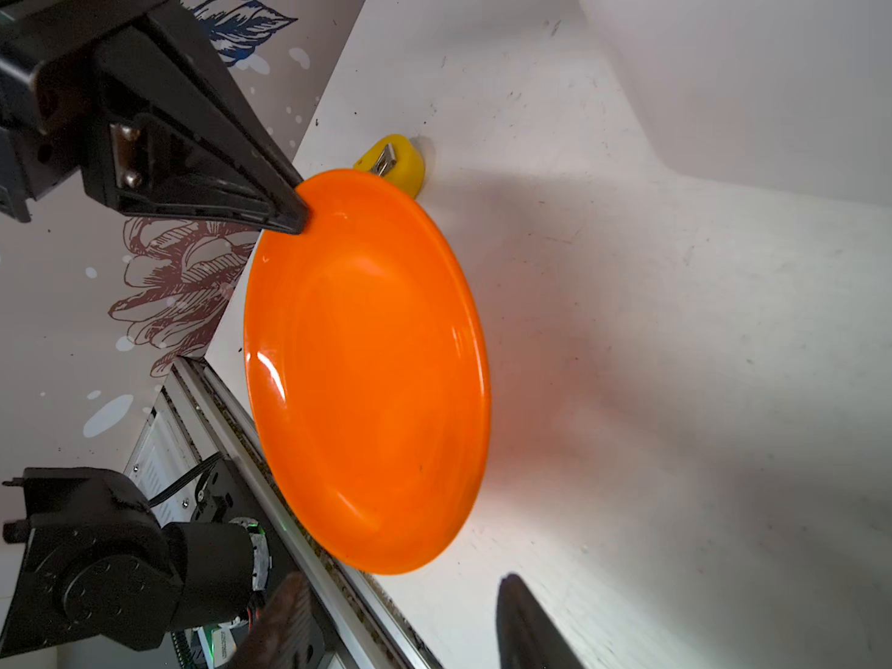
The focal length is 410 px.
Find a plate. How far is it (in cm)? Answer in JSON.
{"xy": [365, 343], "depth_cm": 17.7}
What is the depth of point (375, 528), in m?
0.16
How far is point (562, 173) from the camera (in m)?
0.23
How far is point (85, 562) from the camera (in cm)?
20.5
